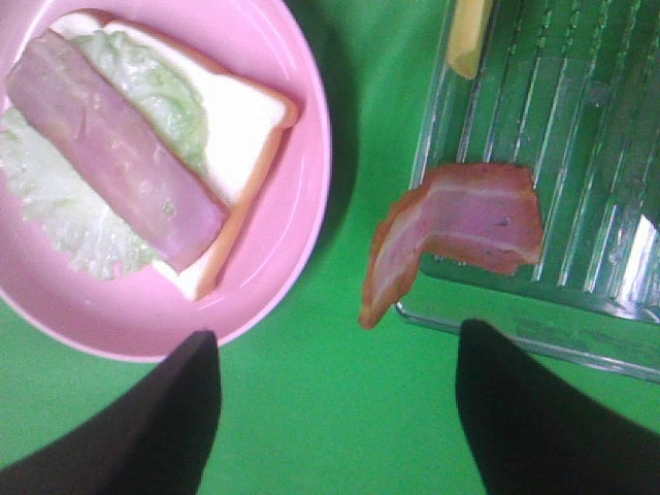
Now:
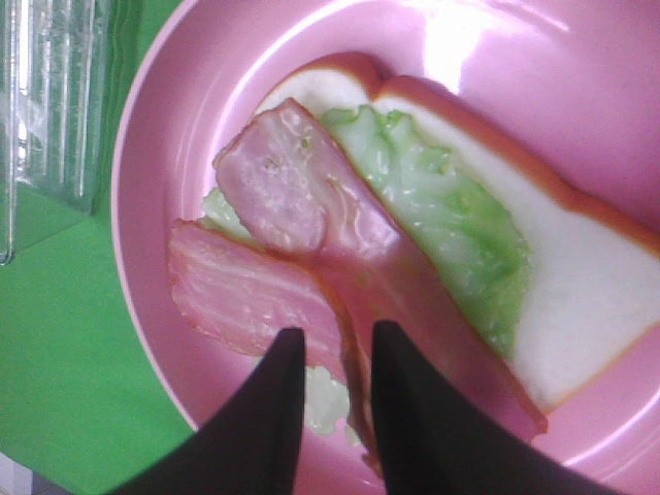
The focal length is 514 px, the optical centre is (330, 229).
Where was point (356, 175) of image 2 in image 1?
[96, 73]
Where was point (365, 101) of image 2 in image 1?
[98, 28]
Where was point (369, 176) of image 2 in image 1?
[103, 72]
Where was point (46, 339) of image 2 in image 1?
out of view
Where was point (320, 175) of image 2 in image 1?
[74, 77]
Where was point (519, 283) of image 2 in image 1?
[198, 123]
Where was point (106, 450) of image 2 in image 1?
out of view
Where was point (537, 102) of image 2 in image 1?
[203, 26]
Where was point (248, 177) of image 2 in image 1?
[28, 87]
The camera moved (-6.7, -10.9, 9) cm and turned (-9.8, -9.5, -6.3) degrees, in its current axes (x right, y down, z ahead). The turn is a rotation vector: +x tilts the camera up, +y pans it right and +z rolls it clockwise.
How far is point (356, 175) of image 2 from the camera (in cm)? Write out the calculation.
Same point in image 1: (96, 73)
Lens distortion: small
Without the rotation = (96, 73) rotated by (9.8, 9.5, 6.3) degrees = (203, -38)
Shift in y = -38 - 175 = -213 px
Pixels from centre = -38 - 229 = -267 px
Depth = (focal length · move down - pixels from centre · move ahead) / shift = (514 · (-10.9) - (-267) · 9) / (-213) = (-5602.6 - (-2403)) / (-213) = -3199.6 / (-213) = 15.0 cm
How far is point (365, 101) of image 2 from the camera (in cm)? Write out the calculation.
Same point in image 1: (98, 28)
Lens distortion: small
Without the rotation = (98, 28) rotated by (9.8, 9.5, 6.3) degrees = (207, -88)
Shift in y = -88 - 101 = -189 px
Pixels from centre = -88 - 229 = -317 px
Depth = (focal length · move down - pixels from centre · move ahead) / shift = (514 · (-10.9) - (-317) · 9) / (-189) = (-5602.6 - (-2853)) / (-189) = -2749.6 / (-189) = 14.5 cm
